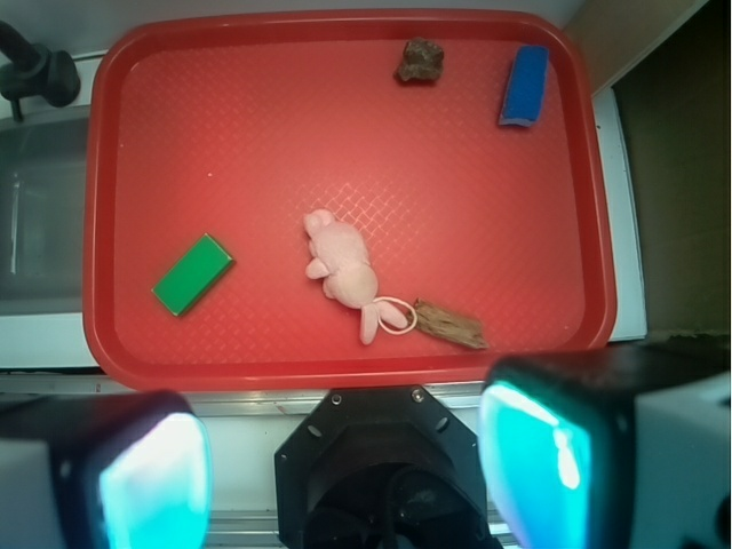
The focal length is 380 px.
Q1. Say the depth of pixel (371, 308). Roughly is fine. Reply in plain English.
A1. Its depth is about 11 inches.

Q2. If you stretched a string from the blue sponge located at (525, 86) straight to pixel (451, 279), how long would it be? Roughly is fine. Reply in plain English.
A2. Just about 7 inches.

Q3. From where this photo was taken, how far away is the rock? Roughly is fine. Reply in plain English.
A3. About 12 inches.

